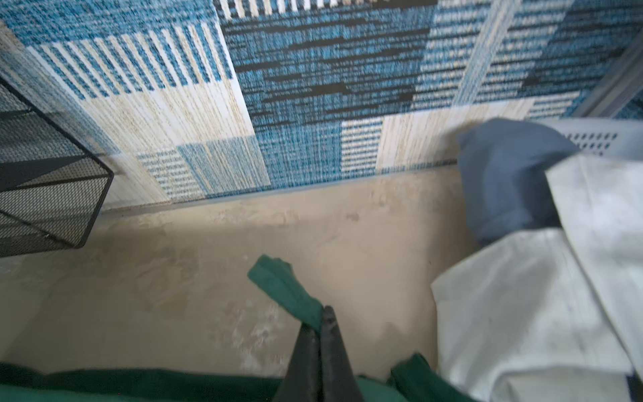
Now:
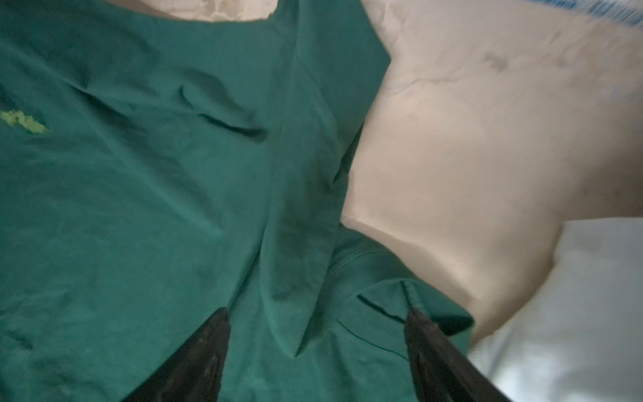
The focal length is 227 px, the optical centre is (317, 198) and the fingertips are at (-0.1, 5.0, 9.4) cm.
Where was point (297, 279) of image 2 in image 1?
out of view
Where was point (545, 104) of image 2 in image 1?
[386, 226]
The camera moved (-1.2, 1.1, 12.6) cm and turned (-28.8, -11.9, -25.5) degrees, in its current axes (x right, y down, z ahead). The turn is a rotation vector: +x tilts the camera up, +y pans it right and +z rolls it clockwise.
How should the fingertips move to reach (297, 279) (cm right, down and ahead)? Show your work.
Same point in image 1: out of view, so can't triangulate
Depth: about 17.4 cm
Right of the camera: about -1.6 cm
Down from the camera: about 5.9 cm
From the fingertips = (right, down, depth) - fingertips = (-1.6, 5.9, 17.4) - (-0.1, 5.0, 9.4) = (-1.5, 0.9, 8.0) cm
Would closing now pinch that exact spot? no
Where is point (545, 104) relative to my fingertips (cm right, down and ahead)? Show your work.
Same point in image 1: (386, 226)
Lens distortion: small
Without the rotation = (386, 226) rotated by (28.8, 11.9, 25.5) degrees = (450, 152)
Disparity in x = 450 - 545 = -95 px
Pixels from centre = 450 - 317 = 133 px
Depth = (focal length * move right - pixels from centre * move ahead) / disparity = (227 * (-1.2) - 133 * 12.6) / (-95) = (-272.4 - 1675.8) / (-95) = -1948.2 / (-95) = 20.5 cm
Right of the camera: about 20.7 cm
Down from the camera: about -8.0 cm
From the fingertips = (right, down, depth) - fingertips = (20.7, -8.0, 20.5) - (-0.1, 5.0, 9.4) = (20.8, -13.0, 11.1) cm
Would closing now pinch that exact spot? no
